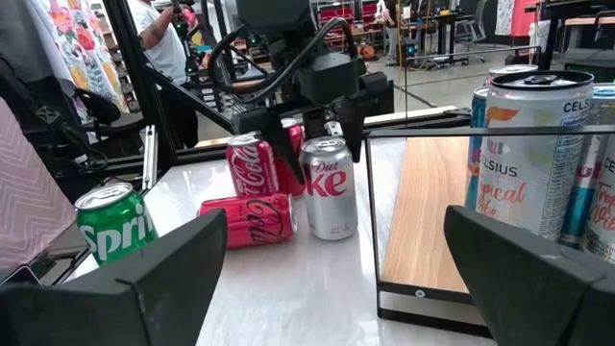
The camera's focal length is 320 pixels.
**To pass between the red Coca-Cola can located at (248, 150) and the green can located at (113, 220) without going around either, which side of the red Coca-Cola can located at (248, 150) should the fingers skim past, left or right? Answer in JSON.**
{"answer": "left"}

**Looking from the camera, where would a wedge on the green can located at (113, 220) stop it from drifting sideways into the silver can located at (325, 159), right or left? Answer in JSON.**
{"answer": "right"}

**If the camera had to face away from the shelf board located at (419, 264), which way would it rotate, right or left? Answer in JSON.**
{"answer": "left"}

